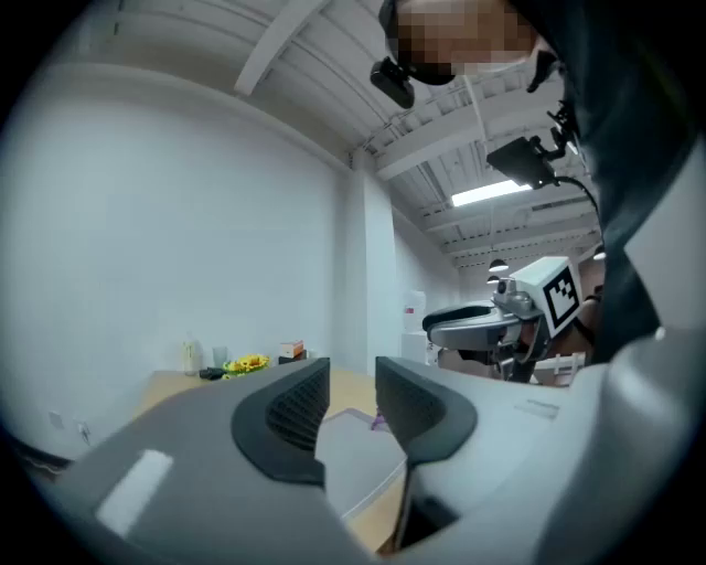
Looking at this photo, what's the depth of the surface at 341,126? (Unit: mm) Format: JSON
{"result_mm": 1364}
Less than 510 millimetres between the lens and the surface at 445,144? Format: JSON
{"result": false}
Taking depth into account, what's the distance between the surface at 417,300 and the surface at 257,316? (Unit: mm) Format: JSON
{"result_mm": 1589}
